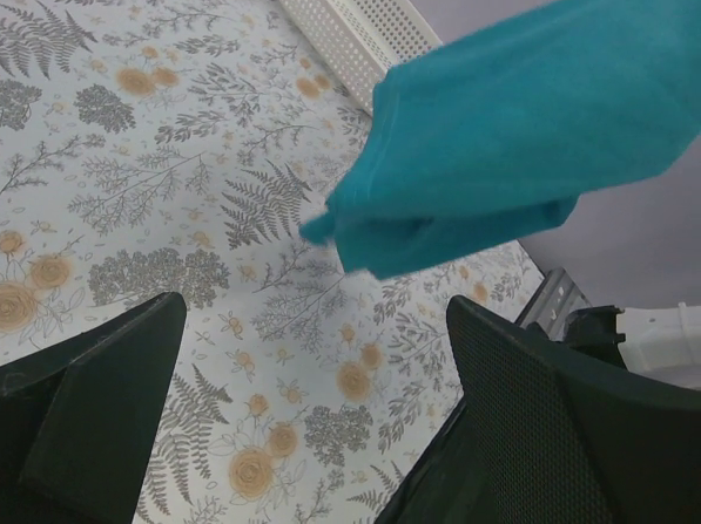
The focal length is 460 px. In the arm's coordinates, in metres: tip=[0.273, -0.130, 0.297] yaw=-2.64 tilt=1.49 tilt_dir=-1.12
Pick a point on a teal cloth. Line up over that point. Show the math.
Teal cloth: pixel (566, 101)
Where the gripper would land: (117, 445)
Offset right in the image ~ 0.124 m
Offset up in the image ~ 0.130 m
Image right, in the arm's axes = (cos(yaw), sin(yaw)) = (cos(-2.64), sin(-2.64)) = (-0.877, -0.481)
Image up, in the arm's axes = (-sin(yaw), cos(yaw)) = (0.481, -0.877)
Move = offset right * image right + offset up * image up = 0.124 * (-0.877, -0.481) + 0.130 * (0.481, -0.877) = (-0.046, -0.174) m
Target = tip + move = (0.273, -0.130) + (-0.046, -0.174) = (0.227, -0.304) m
Distance to move = sqrt((-0.046)**2 + (-0.174)**2) = 0.180 m
Already lined up (within 0.02 m)? 0.180 >= 0.02, so no
